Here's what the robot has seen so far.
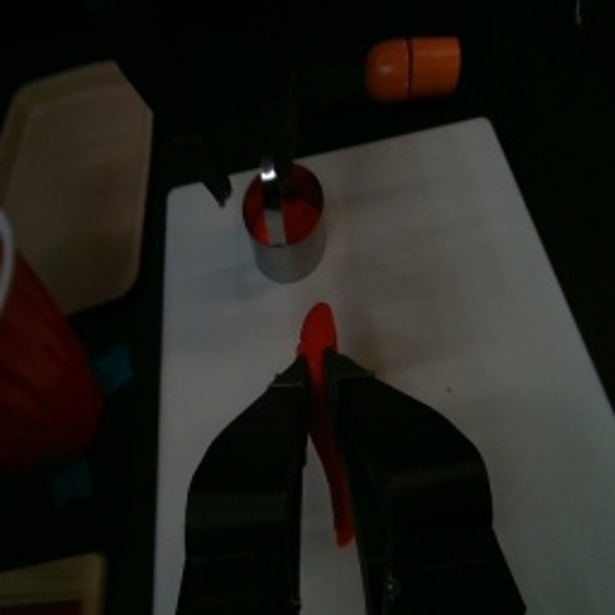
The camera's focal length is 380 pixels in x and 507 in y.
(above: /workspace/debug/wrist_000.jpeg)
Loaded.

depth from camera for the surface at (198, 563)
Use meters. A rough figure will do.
0.07
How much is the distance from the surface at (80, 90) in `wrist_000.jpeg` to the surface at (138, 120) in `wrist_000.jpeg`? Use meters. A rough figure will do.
0.10
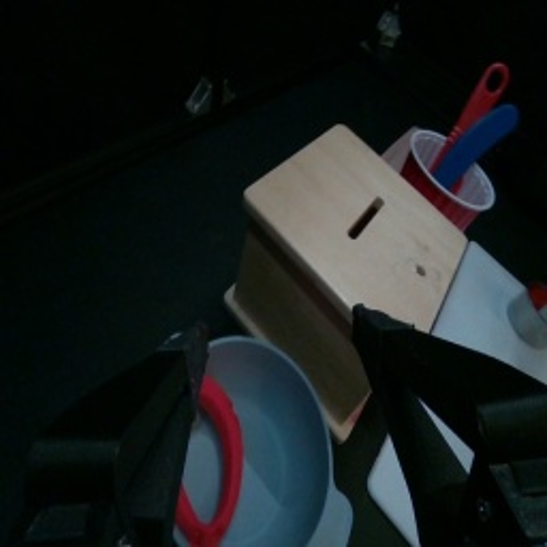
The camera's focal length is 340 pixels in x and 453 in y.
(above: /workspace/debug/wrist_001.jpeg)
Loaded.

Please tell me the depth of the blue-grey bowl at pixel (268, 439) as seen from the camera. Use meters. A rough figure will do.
0.29
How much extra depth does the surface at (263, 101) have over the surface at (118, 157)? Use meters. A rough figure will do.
0.17
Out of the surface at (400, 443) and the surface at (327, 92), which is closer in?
surface at (400, 443)
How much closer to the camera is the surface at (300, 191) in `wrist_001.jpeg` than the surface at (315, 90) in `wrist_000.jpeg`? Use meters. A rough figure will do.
0.09
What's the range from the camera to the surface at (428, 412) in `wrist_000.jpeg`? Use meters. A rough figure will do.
0.09
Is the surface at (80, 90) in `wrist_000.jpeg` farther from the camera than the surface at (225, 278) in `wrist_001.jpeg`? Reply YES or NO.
YES
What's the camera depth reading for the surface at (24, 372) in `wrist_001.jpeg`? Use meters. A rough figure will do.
0.28
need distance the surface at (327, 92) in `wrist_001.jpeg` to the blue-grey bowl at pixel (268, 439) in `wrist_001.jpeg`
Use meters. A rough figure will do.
0.52
